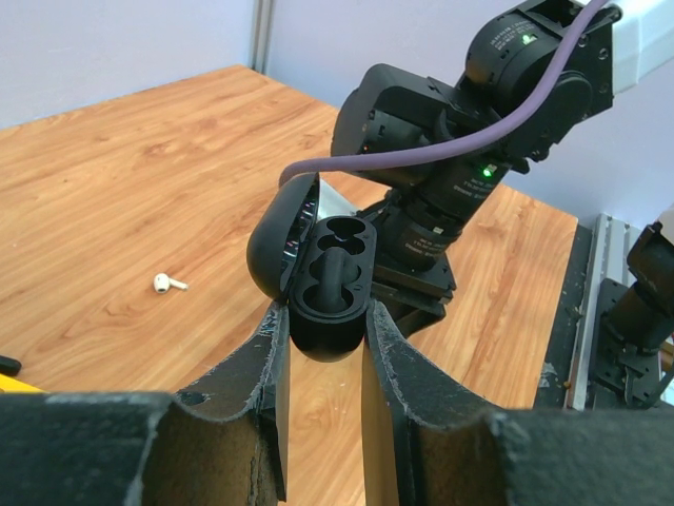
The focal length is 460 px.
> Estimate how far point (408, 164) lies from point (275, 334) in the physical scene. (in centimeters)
about 17.9 cm
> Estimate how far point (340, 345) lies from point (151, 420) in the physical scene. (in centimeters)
about 9.6 cm
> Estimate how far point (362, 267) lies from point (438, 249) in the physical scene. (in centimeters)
about 21.2 cm
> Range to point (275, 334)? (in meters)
about 0.109 m
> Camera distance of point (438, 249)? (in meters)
about 0.344 m
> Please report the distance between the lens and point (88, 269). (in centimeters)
about 43.7 cm
